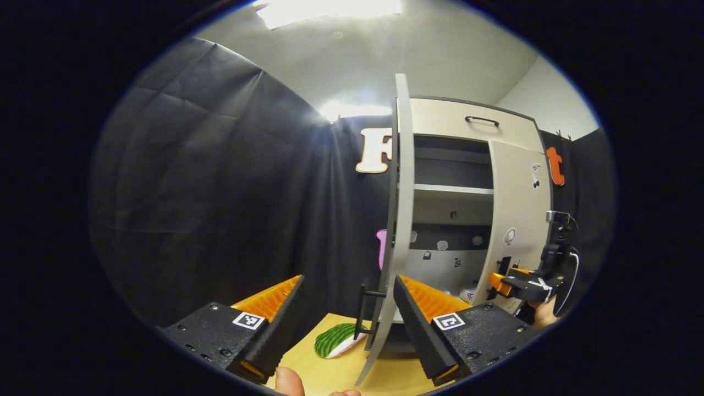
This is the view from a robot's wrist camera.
Operator: Give the pixel coordinates of the cabinet. It may not be in the frame, in which case answer "None".
Robot: [456, 165]
